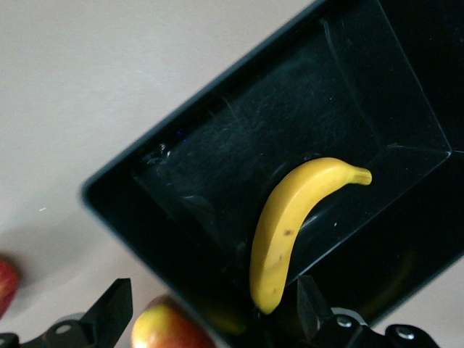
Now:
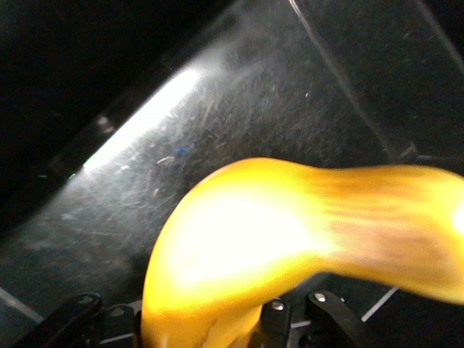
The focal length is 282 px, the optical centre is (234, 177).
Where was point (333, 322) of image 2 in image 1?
on the gripper
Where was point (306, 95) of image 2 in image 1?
[330, 98]
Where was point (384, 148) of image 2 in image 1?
[371, 134]
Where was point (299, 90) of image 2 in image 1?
[326, 95]
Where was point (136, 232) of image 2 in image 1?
[226, 167]
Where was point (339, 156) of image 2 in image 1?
[345, 136]
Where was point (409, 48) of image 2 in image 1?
[393, 77]
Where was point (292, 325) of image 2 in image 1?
on the gripper
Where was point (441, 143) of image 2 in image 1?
[406, 135]
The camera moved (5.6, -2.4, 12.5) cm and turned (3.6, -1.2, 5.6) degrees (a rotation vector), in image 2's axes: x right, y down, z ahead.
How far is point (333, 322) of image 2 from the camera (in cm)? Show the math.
In image 1: it moves with the camera, so can't triangulate
Depth by eye ≈ 10.2 cm
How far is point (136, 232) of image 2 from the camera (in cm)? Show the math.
In image 1: (226, 167)
Lens distortion: small
Without the rotation = (226, 167) rotated by (-3.6, 1.2, -5.6) degrees = (232, 185)
Parallax in x = 232 - 136 = 96 px
Pixels from centre = 232 - 234 = -2 px
Depth = (focal length × move right - pixels from centre × move ahead) / parallax = (282 × 5.6 - (-2) × 12.5) / 96 = (1579.2 - (-25)) / 96 = 1604.2 / 96 = 16.7 cm
